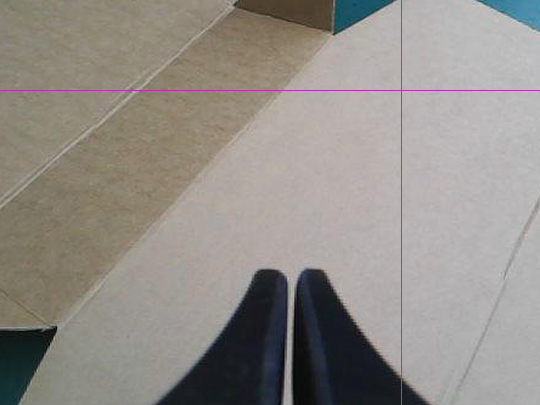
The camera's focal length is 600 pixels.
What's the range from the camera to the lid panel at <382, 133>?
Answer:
Depth: 0.405 m.
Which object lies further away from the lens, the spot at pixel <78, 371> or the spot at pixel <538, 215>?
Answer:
That's the spot at pixel <538, 215>.
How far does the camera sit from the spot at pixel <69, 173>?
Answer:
Somewhere near 0.384 m.
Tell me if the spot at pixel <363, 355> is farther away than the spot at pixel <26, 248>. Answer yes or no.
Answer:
no
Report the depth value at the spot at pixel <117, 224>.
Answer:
0.364 m.
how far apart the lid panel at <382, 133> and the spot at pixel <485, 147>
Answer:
approx 0.069 m
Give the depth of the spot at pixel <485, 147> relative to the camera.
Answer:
The camera is 0.399 m from the spot at pixel <485, 147>.
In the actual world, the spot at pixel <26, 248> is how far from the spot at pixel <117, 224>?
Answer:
approx 0.052 m
